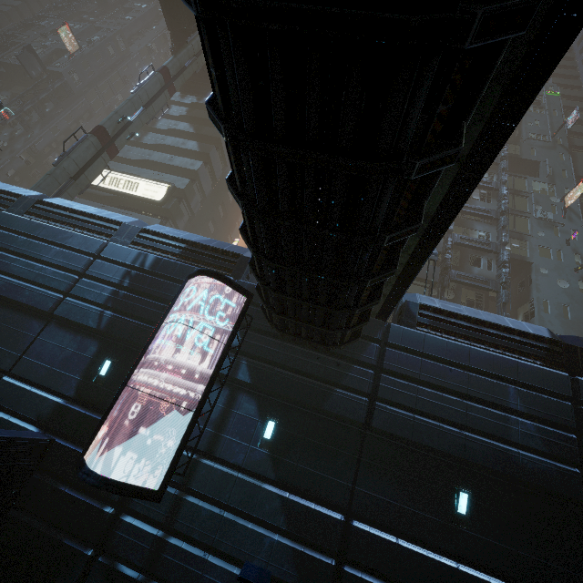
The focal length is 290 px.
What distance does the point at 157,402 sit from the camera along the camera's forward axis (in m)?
9.52

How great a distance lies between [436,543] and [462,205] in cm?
854

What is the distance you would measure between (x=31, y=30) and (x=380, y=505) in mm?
80234

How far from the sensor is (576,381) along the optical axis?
30.8 feet

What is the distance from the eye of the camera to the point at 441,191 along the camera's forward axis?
18.6 ft

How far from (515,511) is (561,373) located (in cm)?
457

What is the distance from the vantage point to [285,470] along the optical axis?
8516 millimetres

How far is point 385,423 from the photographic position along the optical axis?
888cm

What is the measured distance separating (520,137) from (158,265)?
45.8 metres

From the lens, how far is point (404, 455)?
8.64 metres

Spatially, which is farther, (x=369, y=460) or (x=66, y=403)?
(x=66, y=403)

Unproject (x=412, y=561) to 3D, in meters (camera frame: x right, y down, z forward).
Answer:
(3.04, 6.80, 7.34)

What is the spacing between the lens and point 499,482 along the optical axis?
325 inches

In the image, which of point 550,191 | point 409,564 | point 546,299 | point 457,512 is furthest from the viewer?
point 550,191

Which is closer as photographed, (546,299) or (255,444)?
(255,444)

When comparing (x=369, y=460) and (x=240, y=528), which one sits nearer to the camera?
(x=240, y=528)

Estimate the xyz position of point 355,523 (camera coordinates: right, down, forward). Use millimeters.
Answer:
(1710, 6173, 7762)

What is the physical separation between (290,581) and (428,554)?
356 centimetres

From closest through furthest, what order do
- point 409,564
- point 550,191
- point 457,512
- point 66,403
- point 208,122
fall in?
point 409,564, point 457,512, point 66,403, point 550,191, point 208,122

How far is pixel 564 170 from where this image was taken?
106ft

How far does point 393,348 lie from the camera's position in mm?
10211

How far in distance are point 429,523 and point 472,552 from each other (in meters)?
1.13

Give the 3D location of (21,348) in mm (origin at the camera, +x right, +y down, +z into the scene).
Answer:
(-9736, 2052, 10508)
